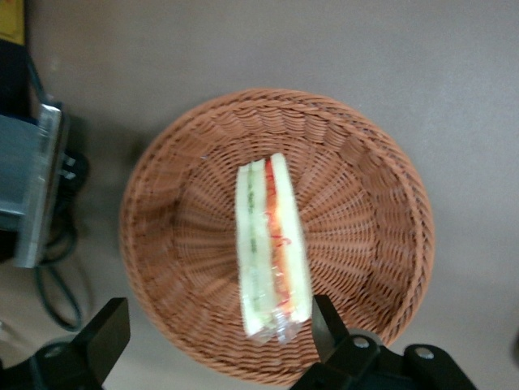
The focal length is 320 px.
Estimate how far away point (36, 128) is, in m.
0.277
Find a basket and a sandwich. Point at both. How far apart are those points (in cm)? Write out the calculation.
Basket: pixel (365, 178), depth: about 30.0 cm
Sandwich: pixel (271, 248), depth: about 24.6 cm
Offset in the image plane: about 10.8 cm
Depth offset = 30.0 - 24.6 = 5.4 cm
Straight-line distance = sqrt(offset in the image plane^2 + depth offset^2) = sqrt(10.8^2 + 5.4^2) = 12.1 cm
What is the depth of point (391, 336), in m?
0.295
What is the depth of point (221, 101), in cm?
26.7
